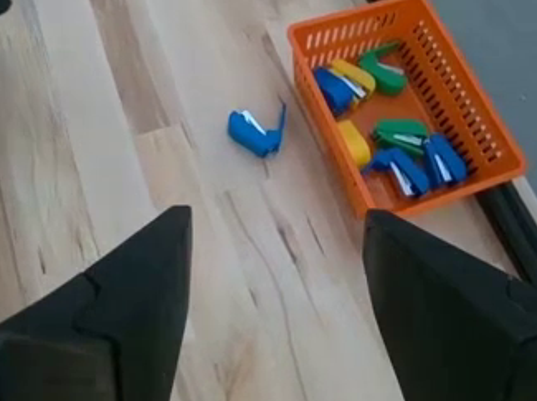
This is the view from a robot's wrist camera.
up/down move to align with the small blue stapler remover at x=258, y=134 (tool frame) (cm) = down 8
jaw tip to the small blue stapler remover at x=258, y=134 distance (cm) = 28
